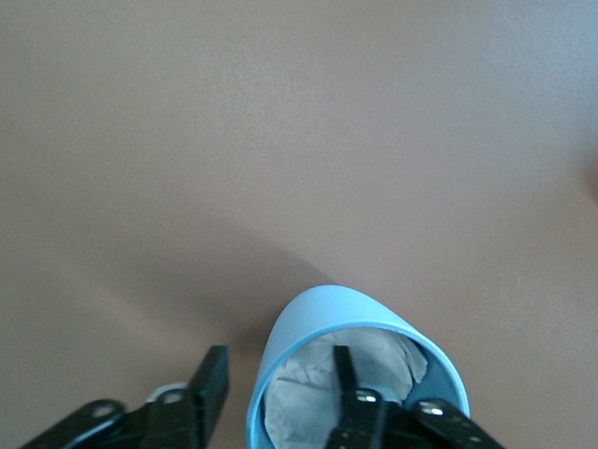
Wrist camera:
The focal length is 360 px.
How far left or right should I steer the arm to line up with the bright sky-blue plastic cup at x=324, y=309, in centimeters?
Right: 2.0cm
